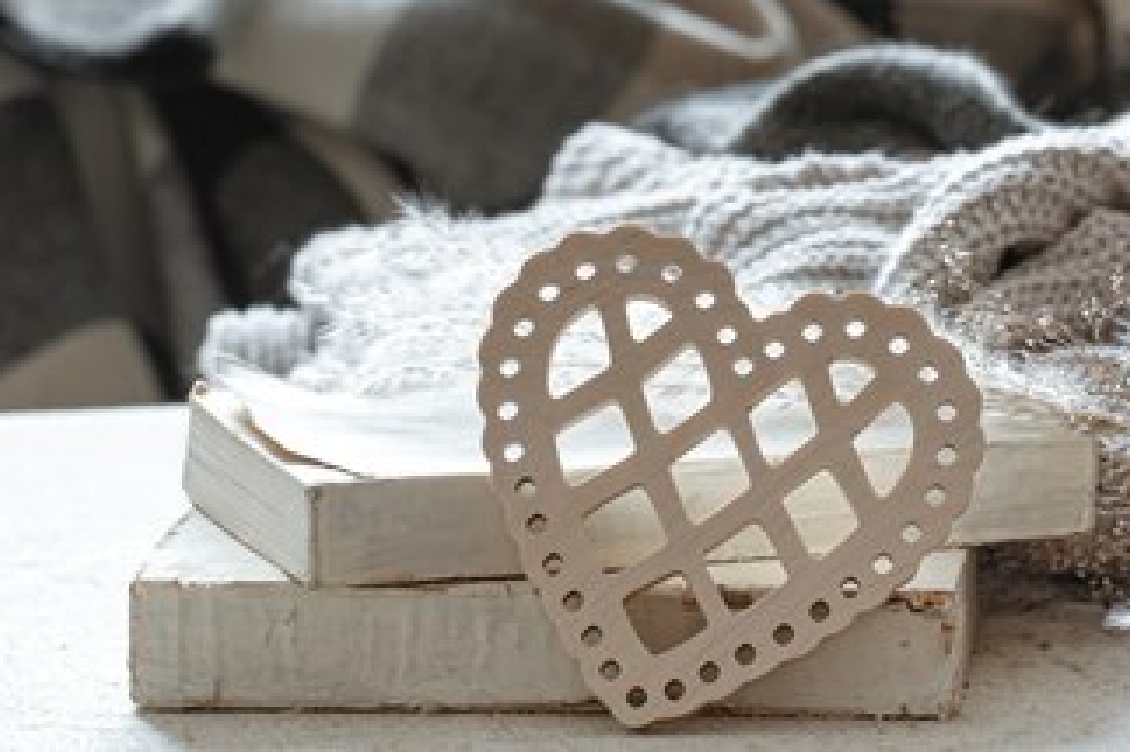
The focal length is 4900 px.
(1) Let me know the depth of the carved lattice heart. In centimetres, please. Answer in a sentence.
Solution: Its depth is about 109.3 centimetres.
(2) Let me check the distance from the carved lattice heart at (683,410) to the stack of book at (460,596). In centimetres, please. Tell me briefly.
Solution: About 7.7 centimetres, straight-line.
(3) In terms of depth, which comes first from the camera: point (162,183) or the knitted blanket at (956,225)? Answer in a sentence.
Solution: The closer one is the knitted blanket at (956,225).
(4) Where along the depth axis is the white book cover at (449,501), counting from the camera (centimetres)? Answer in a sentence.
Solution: It's roughly 104.3 centimetres from the lens.
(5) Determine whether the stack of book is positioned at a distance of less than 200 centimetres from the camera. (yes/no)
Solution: Yes
